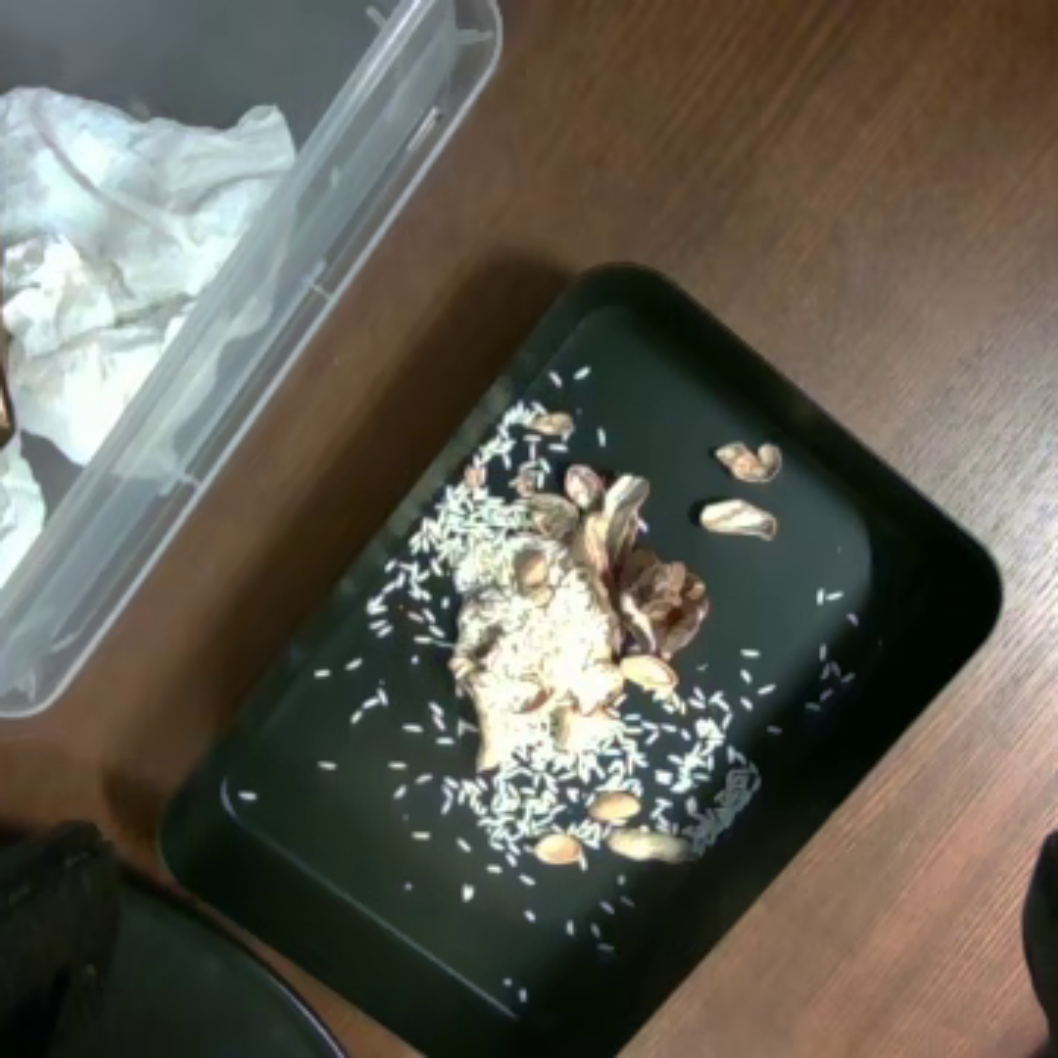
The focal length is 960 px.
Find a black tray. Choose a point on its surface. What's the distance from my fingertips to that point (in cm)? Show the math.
Where the fingertips would meet: at (562, 877), depth ≈ 9.5 cm
Black tray: at (289, 847), depth ≈ 37.8 cm
Ahead = object depth - fingertip depth = 37.8 - 9.5 = 28.3 cm
Right of the fingertips ≈ -10.9 cm
Down from the fingertips ≈ 9.3 cm
Total distance = sqrt(ahead^2 + right^2 + down^2) = sqrt(28.3^2 + (-10.9)^2 + 9.3^2) = 31.7 cm
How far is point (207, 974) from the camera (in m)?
0.38
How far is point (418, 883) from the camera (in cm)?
38.0
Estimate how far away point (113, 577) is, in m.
0.36
